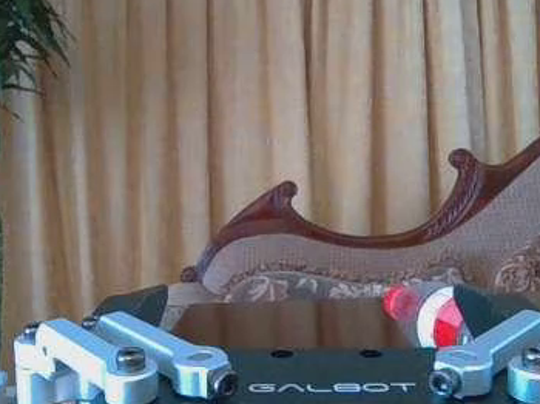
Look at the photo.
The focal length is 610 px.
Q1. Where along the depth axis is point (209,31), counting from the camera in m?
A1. 2.36 m

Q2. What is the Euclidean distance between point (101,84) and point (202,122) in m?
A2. 0.43 m

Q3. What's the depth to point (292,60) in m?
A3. 2.34 m

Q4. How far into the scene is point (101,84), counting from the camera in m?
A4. 2.38 m

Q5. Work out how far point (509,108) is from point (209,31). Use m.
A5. 1.23 m

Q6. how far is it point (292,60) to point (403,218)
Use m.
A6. 0.76 m

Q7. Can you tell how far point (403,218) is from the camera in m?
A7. 2.38 m

